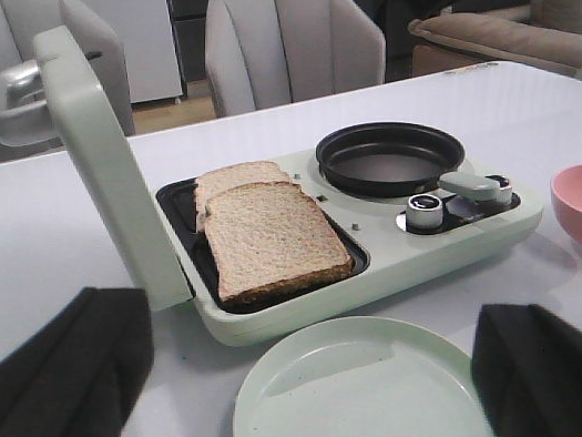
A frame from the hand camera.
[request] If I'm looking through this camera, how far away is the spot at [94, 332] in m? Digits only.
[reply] 0.092
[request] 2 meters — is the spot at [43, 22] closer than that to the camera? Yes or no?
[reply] yes
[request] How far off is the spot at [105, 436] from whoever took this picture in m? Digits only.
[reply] 0.087
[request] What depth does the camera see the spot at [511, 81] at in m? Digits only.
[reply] 1.028
